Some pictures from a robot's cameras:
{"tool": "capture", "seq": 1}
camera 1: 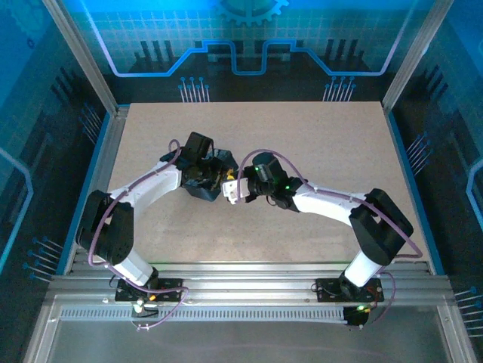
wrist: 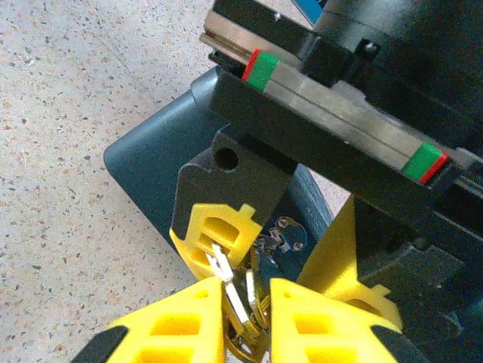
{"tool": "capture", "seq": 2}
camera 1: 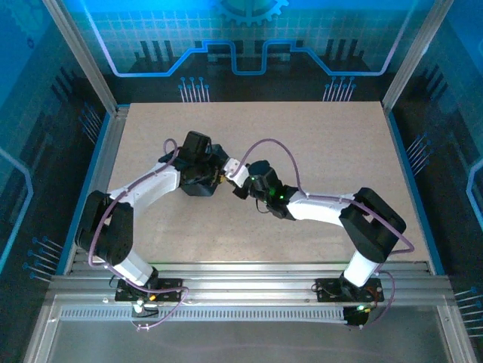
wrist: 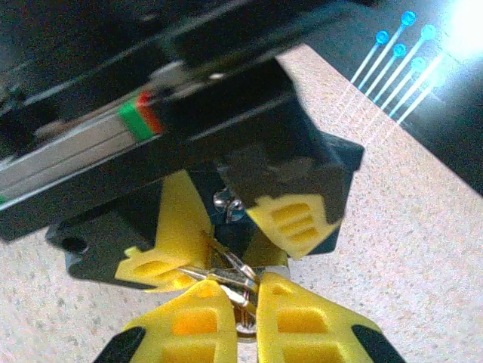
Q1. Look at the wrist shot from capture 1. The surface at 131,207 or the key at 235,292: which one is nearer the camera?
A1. the key at 235,292

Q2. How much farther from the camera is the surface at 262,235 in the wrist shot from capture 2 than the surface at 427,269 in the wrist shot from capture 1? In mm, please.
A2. 55 mm

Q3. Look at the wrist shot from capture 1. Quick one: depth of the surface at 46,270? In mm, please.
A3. roughly 169 mm

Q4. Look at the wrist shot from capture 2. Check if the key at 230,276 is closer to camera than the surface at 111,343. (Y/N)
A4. N

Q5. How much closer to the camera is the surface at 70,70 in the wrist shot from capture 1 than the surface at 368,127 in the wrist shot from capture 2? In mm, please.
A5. 251 mm

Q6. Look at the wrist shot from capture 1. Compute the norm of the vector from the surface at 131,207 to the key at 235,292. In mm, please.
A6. roughly 146 mm

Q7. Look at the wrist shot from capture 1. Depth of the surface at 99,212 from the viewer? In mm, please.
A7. roughly 197 mm

